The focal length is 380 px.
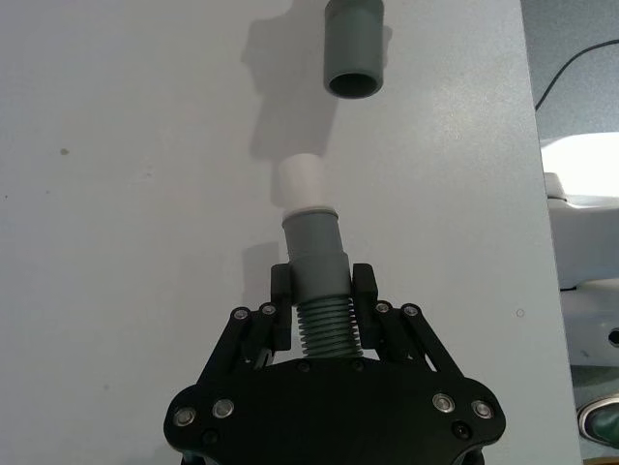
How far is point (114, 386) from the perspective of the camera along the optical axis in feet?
0.820

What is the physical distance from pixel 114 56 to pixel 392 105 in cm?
19.9

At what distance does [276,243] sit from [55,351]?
16.4 cm

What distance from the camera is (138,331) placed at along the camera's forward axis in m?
0.251

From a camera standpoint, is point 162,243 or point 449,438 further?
point 162,243

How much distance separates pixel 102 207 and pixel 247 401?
210 millimetres

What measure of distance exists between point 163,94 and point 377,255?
7.27 inches

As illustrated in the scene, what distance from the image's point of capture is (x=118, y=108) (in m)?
0.264

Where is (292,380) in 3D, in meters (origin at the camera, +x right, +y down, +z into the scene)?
(-0.005, 0.041, 0.107)

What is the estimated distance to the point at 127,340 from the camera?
0.251m

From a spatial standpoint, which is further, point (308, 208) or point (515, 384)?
point (515, 384)

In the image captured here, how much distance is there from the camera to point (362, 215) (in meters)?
0.255

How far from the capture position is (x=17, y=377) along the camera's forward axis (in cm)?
25.1

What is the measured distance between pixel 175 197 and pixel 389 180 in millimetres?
145

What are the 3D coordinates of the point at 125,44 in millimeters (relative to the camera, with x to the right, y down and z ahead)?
(-131, -135, 269)

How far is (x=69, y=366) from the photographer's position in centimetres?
25.1

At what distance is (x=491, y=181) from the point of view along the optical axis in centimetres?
25.6

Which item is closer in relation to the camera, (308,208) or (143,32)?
(308,208)

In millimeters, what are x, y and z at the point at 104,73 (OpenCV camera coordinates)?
(-144, -114, 266)

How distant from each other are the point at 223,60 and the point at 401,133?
0.134 metres

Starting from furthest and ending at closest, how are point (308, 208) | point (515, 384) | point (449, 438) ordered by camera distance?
point (515, 384)
point (308, 208)
point (449, 438)

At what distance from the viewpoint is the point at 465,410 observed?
0.097 m

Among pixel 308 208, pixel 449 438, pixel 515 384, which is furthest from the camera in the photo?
pixel 515 384
